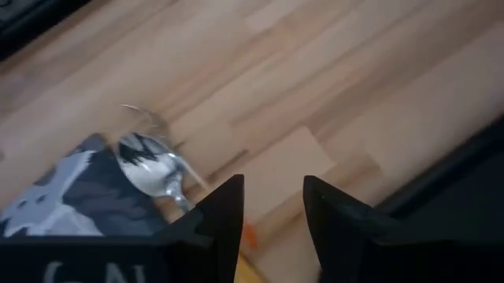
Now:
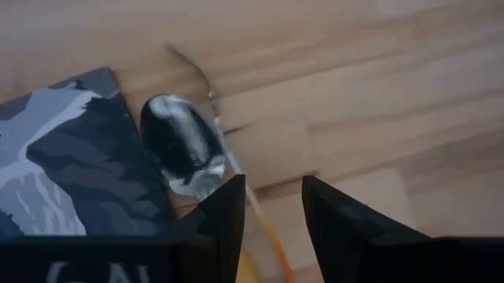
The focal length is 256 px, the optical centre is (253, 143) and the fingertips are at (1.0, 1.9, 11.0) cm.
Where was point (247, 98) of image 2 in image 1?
[184, 120]
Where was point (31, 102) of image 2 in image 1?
[57, 168]
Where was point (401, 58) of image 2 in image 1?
[281, 51]
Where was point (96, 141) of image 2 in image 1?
[99, 179]
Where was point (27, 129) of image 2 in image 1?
[58, 186]
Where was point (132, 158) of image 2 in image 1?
[122, 183]
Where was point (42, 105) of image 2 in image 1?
[64, 168]
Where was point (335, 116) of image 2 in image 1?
[247, 108]
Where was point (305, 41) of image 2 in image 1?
[212, 68]
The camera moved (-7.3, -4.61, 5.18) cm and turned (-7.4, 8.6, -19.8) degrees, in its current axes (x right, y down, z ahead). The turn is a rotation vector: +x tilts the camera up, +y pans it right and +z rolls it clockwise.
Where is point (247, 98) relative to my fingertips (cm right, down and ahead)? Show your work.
Same point in image 1: (184, 120)
Lens distortion: small
Corrected for the turn = (184, 120) rotated by (7.4, -8.6, 19.8) degrees = (158, 54)
Disparity in x = 158 − 247 = -89 px
Pixels from centre = 158 − 253 = -95 px
Depth = (focal length × move right − pixels from centre × move ahead) / disparity = (256 × (-7.3) − (-95) × 5.18) / (-89) = (-1868.8 − (-492.1)) / (-89) = -1376.7 / (-89) = 15.5 cm
Right of the camera = (x − centre x) × depth / focal length = (247 − 253) × 15.5 / 256 = -0.4 cm
Down from the camera = (y − centre y) × depth / focal length = (98 − 143) × 15.5 / 256 = -2.7 cm
From the fingertips = (right, down, depth) − fingertips = (-0.4, -2.7, 15.5) − (1.0, 1.9, 11.0) = (-1.4, -4.6, 4.5) cm
Would the fingertips close on that exact spot? no
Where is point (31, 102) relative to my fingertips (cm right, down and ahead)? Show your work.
Same point in image 1: (57, 168)
Lens distortion: small
Corrected for the turn = (57, 168) rotated by (7.4, -8.6, 19.8) degrees = (-5, 51)
Disparity in y = 51 − 102 = -51 px
Pixels from centre = 51 − 143 = -92 px
Depth = (focal length × move down − pixels from centre × move ahead) / disparity = (256 × (-4.61) − (-92) × 5.18) / (-51) = (-1180.16 − (-476.56)) / (-51) = -703.6 / (-51) = 13.8 cm
Right of the camera ≈ -12.2 cm
Down from the camera ≈ -2.3 cm
From the fingertips = (right, down, depth) − fingertips = (-12.2, -2.3, 13.8) − (1.0, 1.9, 11.0) = (-13.2, -4.2, 2.8) cm
Would the fingertips close on that exact spot? no
